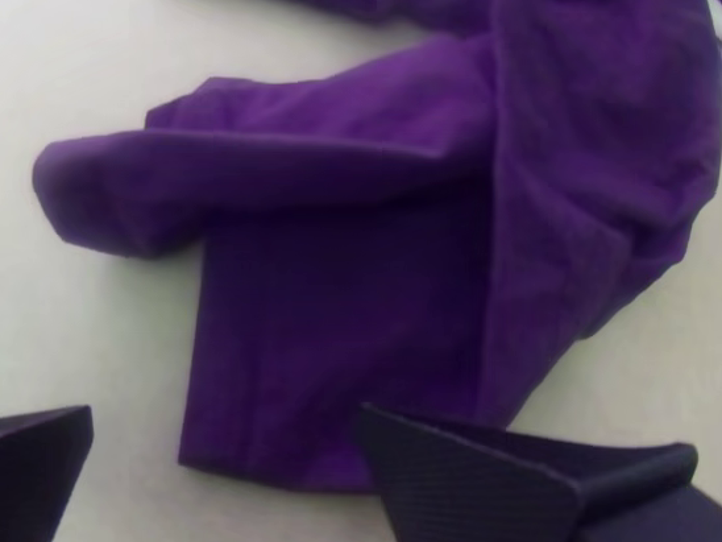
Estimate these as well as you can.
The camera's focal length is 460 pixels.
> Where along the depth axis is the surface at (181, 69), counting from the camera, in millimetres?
Around 199 millimetres.
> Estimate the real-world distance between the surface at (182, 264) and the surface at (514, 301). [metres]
I'd say 0.116 metres.
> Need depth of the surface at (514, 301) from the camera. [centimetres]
Maybe 13.4 centimetres.
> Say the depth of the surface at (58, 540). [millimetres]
107 millimetres.
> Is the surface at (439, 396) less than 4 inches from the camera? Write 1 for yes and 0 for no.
0
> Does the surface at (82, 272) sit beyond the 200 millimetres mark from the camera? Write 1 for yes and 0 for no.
0
